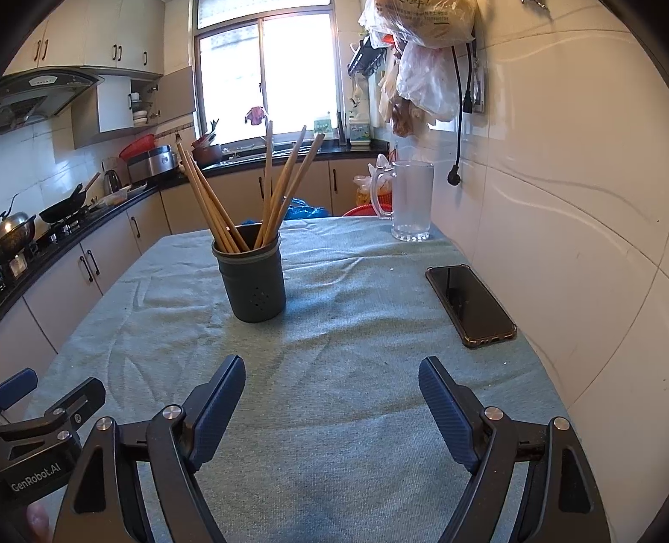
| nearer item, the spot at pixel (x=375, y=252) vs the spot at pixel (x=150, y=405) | spot at pixel (x=150, y=405) |
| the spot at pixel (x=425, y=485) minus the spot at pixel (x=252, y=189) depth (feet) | -4.2 |
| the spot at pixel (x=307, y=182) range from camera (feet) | 4.7 |
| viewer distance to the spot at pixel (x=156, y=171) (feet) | 4.3 |
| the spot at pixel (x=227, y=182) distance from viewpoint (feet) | 4.6 |
